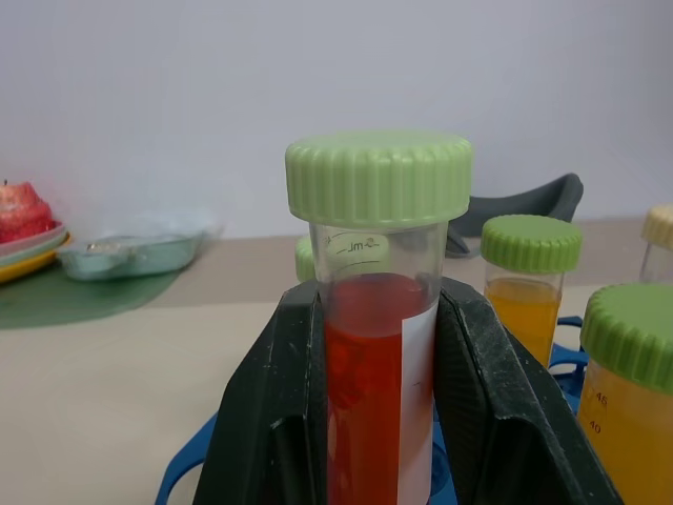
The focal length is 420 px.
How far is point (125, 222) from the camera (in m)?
0.537
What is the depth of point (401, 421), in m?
0.083
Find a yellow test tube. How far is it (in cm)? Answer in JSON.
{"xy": [627, 330], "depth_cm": 9.1}
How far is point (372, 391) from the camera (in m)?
0.080
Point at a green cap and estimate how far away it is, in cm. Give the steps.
Pixel: (527, 244)
Edge pixels: (482, 239), (579, 249)
Size in pixels = sqrt((579 - 482)^2 + (249 - 239)^2) = 98 px
Actual size: about 3.2 cm
Distance = focal length * actual size / size in pixels = 420 * 3.2 / 98 = 13.7 cm
